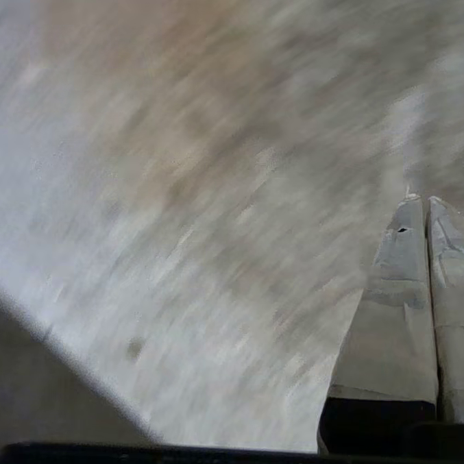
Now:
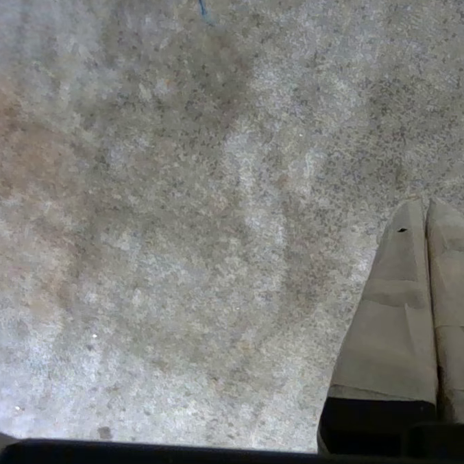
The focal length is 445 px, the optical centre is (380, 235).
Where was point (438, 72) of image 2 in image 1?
[460, 137]
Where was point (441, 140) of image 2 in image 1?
[461, 191]
